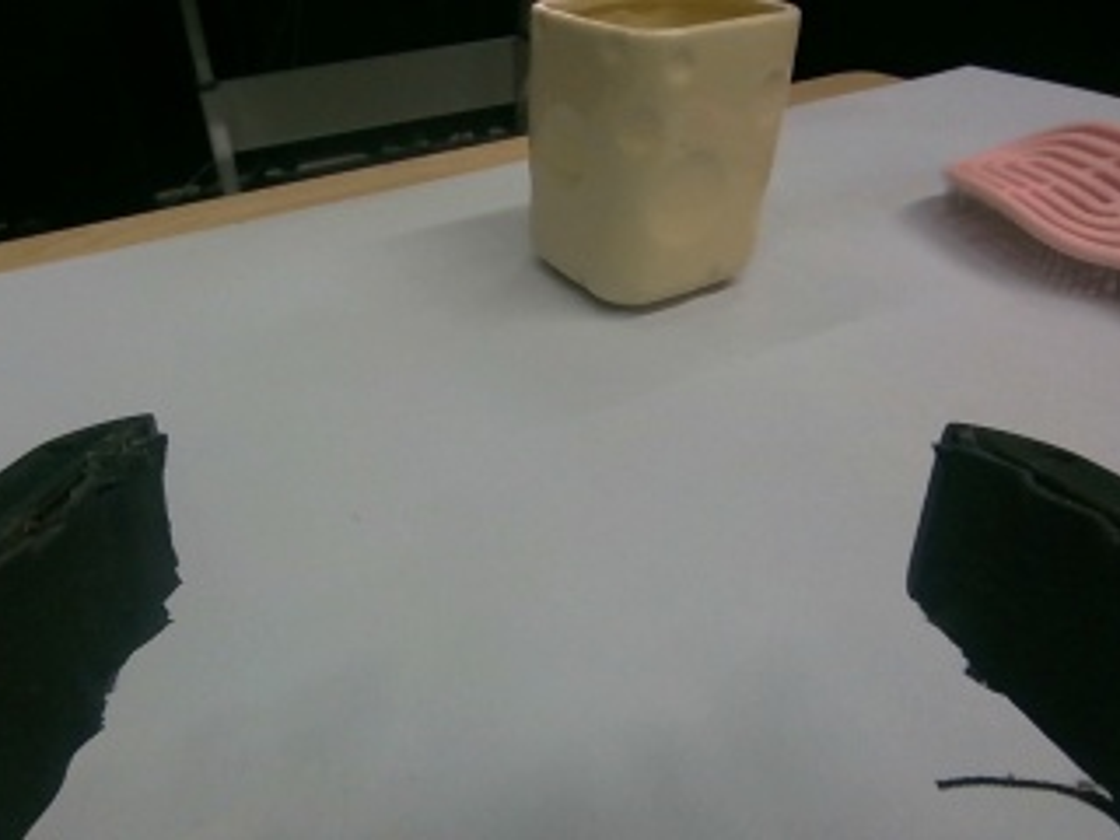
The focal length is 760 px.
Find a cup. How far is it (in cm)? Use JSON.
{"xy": [663, 75], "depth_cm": 26.3}
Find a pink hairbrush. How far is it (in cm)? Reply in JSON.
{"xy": [1100, 187], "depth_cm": 32.8}
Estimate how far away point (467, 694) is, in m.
0.19
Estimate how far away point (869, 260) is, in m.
0.36
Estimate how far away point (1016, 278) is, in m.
0.34
